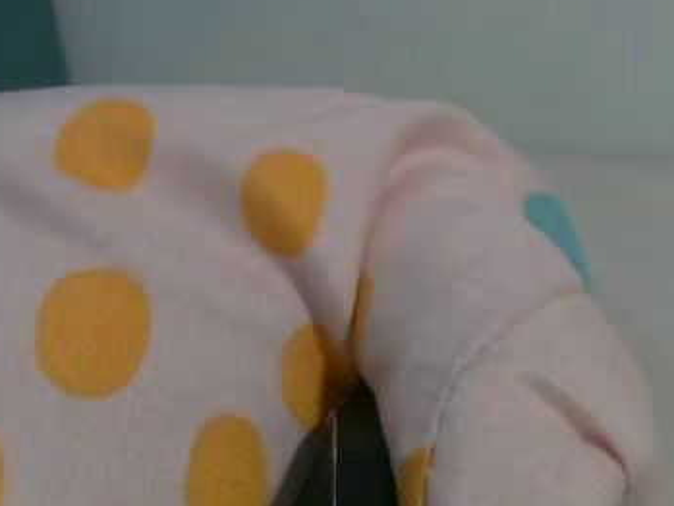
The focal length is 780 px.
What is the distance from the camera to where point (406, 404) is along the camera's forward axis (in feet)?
0.262

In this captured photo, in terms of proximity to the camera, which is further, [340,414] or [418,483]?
[340,414]

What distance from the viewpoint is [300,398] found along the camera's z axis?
95mm

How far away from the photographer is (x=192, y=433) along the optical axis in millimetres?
84

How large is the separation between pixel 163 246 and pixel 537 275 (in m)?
0.045

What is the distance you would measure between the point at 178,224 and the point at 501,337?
43 mm

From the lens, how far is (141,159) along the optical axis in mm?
100

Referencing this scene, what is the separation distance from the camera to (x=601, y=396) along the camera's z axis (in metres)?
0.074

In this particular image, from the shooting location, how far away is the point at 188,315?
0.092 m

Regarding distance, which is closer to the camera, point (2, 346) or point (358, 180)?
point (2, 346)

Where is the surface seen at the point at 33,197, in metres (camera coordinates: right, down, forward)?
(-0.036, -0.006, 0.093)

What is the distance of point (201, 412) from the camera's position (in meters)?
0.086

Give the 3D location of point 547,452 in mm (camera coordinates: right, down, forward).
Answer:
(19, 18, 69)

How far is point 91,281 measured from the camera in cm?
8.9

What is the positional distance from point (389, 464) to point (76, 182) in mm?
51

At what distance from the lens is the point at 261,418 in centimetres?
9.0

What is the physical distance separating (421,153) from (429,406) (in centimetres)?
5.1

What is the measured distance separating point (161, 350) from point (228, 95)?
0.132 ft

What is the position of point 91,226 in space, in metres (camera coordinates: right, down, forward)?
(-0.029, -0.003, 0.093)

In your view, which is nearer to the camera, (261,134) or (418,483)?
(418,483)
